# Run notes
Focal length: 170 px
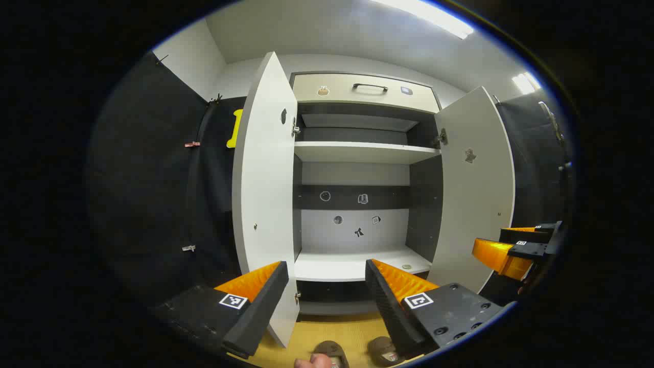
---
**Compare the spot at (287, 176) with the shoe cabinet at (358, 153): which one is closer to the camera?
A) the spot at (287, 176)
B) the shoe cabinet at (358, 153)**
A

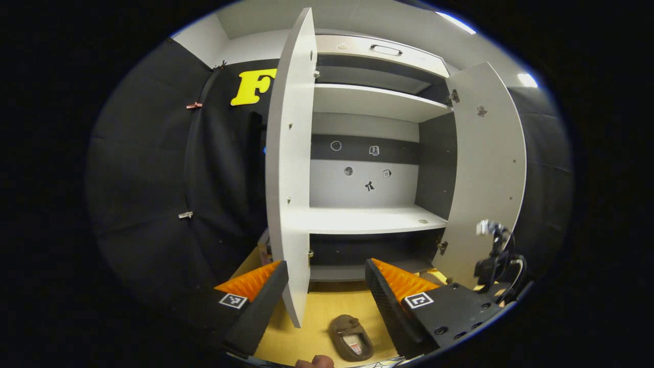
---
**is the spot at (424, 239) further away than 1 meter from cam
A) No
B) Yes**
A

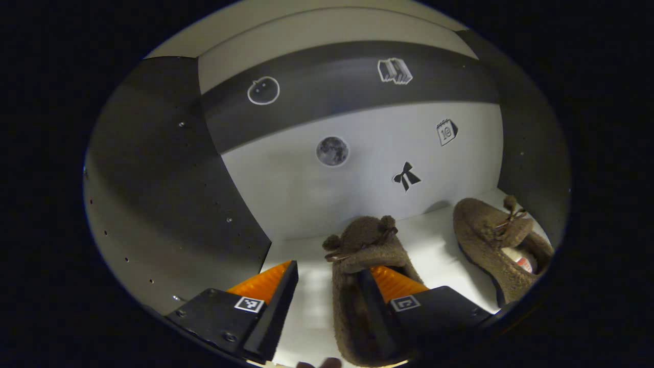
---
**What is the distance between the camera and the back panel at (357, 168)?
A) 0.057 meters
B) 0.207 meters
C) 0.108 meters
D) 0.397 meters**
B

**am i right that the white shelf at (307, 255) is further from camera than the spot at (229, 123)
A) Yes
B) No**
A

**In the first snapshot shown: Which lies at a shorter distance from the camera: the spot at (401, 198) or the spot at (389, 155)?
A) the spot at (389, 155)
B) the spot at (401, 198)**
A

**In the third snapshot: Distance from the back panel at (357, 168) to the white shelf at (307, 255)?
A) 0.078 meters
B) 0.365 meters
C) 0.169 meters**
C

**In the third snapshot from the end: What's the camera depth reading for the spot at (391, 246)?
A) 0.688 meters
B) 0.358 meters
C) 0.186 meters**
A

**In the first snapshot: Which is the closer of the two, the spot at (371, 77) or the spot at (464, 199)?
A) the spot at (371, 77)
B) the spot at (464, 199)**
B

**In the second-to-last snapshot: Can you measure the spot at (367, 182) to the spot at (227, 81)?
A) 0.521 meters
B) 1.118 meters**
B

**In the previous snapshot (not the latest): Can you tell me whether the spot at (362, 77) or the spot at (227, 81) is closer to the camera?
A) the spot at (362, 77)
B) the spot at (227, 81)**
A

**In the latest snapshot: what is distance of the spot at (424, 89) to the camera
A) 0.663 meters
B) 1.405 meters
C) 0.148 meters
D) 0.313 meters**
C

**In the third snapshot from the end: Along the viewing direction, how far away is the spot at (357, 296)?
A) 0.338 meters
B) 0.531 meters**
B

